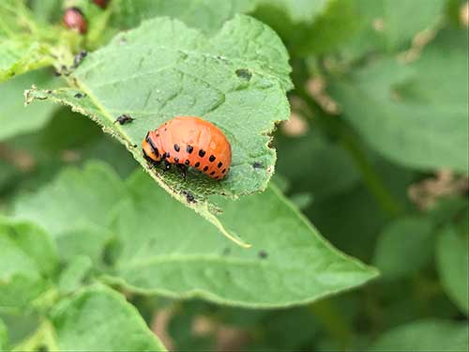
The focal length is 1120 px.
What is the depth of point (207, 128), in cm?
12.7
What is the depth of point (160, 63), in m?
0.134
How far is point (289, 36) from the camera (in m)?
0.158
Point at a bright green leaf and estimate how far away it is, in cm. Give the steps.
Position in the image: (198, 242)
Edges: (21, 200), (364, 282)
Size in pixels = √((364 - 21)² + (282 - 200)²) = 353 px
Real size ≈ 4.8 cm
Depth = focal length × real size / size in pixels = 1120 × 4.8 / 353 = 15.2 cm
